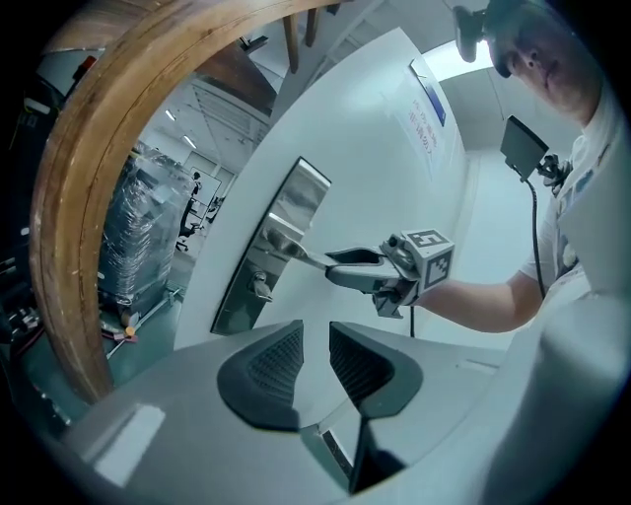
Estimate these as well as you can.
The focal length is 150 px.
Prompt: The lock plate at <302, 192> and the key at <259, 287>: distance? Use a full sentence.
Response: Taking depth into account, the lock plate at <302, 192> and the key at <259, 287> are 15.9 centimetres apart.

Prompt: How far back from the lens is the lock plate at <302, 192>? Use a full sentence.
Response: The depth at the lock plate at <302, 192> is 21.9 centimetres.

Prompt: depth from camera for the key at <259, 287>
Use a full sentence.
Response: The z-distance from the camera to the key at <259, 287> is 21.6 centimetres.

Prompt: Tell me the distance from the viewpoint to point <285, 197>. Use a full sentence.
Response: In camera coordinates, point <285, 197> has a depth of 21.0 centimetres.

